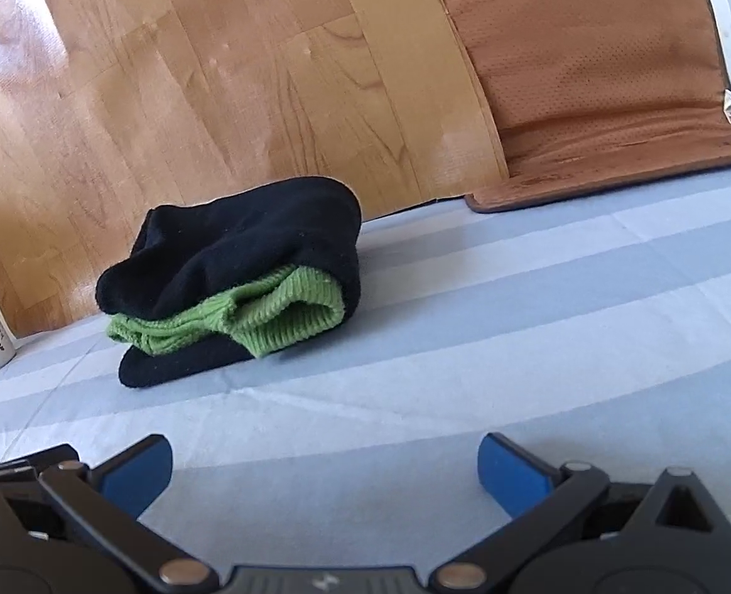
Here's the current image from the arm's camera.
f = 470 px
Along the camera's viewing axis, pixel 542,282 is 0.239 m out.
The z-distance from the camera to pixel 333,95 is 0.431 m.
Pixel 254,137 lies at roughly 0.450 m from the camera.
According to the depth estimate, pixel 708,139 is 0.365 m from the camera.
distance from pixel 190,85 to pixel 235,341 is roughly 0.341 m
